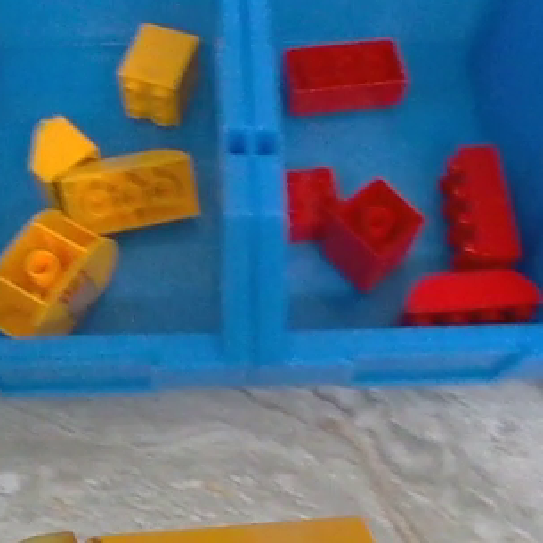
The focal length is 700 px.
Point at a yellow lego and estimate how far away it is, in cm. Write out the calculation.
Position in the image: (161, 63)
Endpoints: (145, 117), (169, 30)
Size in pixels = √((169 - 145)² + (117 - 30)²) = 90 px
True size ≈ 4.8 cm
Distance from the camera = focal length · true size / size in pixels = 700 · 4.8 / 90 = 37.3 cm
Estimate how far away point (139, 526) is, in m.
0.311
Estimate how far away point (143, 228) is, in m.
0.367
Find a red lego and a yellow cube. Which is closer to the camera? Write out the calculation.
Red lego: at (333, 77), depth ≈ 38.4 cm
Yellow cube: at (141, 189), depth ≈ 34.5 cm
Comparison: 34.5 < 38.4
Answer: yellow cube
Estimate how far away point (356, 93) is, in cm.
38.3
